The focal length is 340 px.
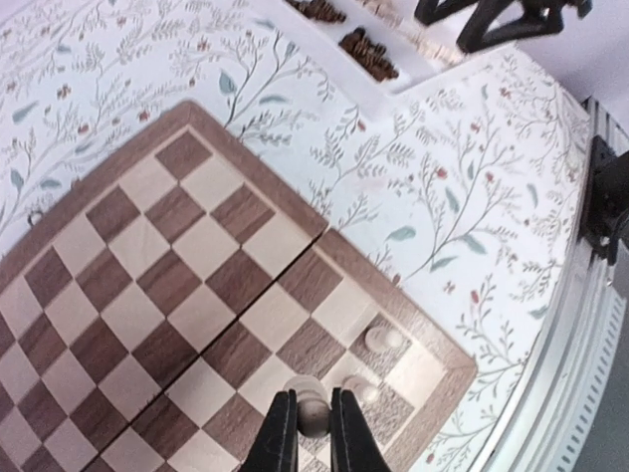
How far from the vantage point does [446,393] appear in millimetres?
192

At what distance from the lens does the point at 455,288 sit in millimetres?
244

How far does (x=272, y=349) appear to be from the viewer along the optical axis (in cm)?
18.3

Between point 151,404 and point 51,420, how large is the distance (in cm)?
7.2

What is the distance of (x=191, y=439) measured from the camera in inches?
6.19

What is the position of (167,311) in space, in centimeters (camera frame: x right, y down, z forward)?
(-8.4, 4.3, 17.8)

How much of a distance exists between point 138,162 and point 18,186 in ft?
0.410

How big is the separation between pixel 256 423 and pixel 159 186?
6.10 inches

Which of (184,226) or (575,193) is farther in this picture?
(575,193)

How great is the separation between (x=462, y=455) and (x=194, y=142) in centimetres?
29.9

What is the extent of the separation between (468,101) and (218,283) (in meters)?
0.307

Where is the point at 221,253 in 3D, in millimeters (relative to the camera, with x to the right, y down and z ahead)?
(-55, 10, 195)

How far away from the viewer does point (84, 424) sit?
0.145 metres

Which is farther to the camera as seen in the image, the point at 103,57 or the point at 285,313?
the point at 103,57

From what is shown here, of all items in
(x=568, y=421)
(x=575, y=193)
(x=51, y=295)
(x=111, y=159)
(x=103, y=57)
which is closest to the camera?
(x=51, y=295)

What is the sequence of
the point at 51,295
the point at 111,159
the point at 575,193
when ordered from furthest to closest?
the point at 575,193 > the point at 111,159 > the point at 51,295

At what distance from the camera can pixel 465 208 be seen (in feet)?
0.884

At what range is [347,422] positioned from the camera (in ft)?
0.239

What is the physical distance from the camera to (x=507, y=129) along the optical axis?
1.038ft

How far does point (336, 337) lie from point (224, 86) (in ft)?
0.723

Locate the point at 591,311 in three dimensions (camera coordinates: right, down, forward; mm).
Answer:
(286, 79, 264)

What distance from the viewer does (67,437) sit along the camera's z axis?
0.140m
